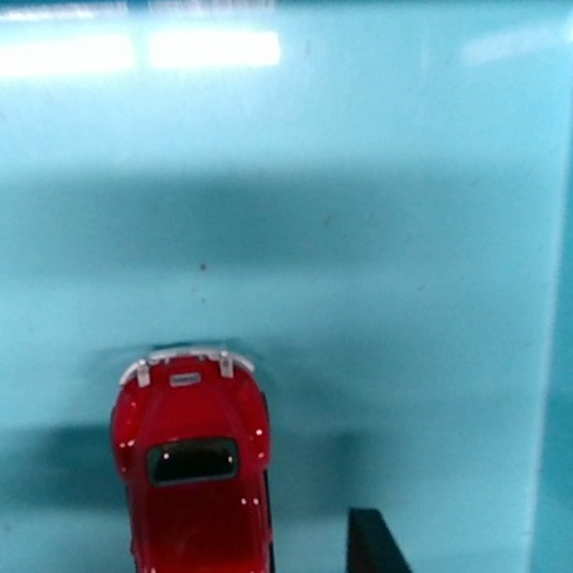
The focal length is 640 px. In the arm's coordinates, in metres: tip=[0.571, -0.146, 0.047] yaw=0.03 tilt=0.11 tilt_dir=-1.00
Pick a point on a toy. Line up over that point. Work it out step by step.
Toy: pixel (166, 544)
Spot straight below the gripper: (173, 518)
Error right in the picture ≈ -0.002 m
Error up in the picture ≈ -0.007 m
Picture right, in the arm's axes = (cos(yaw), sin(yaw)) = (cos(0.03), sin(0.03)) = (1.000, 0.030)
Picture up, in the arm's axes = (-sin(yaw), cos(yaw)) = (-0.030, 1.000)
Move = error right × picture right + error up × picture up = -0.002 × (1.000, 0.030) + (-0.007) × (-0.030, 1.000) = (-0.002, -0.007) m
New position = tip + move = (0.571, -0.146) + (-0.002, -0.007) = (0.569, -0.153) m
Length of the move = √((-0.002)² + (-0.007)²) = 0.007 m
Lined up before the move (within 0.02 m)? 0.007 < 0.02, so yes
